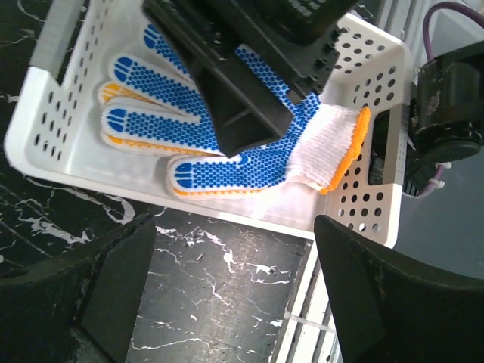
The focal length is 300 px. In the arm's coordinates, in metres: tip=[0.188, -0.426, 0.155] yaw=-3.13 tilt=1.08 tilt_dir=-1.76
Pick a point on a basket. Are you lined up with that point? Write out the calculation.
Basket: pixel (54, 144)
Spot straight below the gripper: (183, 227)
Error right in the image ~ -0.105 m
Error up in the image ~ 0.057 m
Image right, in the arm's axes = (cos(yaw), sin(yaw)) = (cos(-3.13), sin(-3.13)) = (-1.000, -0.012)
Image up, in the arm's axes = (-sin(yaw), cos(yaw)) = (0.012, -1.000)
Move = error right * image right + error up * image up = -0.105 * (-1.000, -0.012) + 0.057 * (0.012, -1.000) = (0.106, -0.056) m
New position = tip + move = (0.188, -0.426) + (0.106, -0.056) = (0.294, -0.482) m
Length of the move = sqrt(0.106**2 + (-0.056)**2) = 0.120 m
Lined up (within 0.02 m)? 0.120 >= 0.02, so no
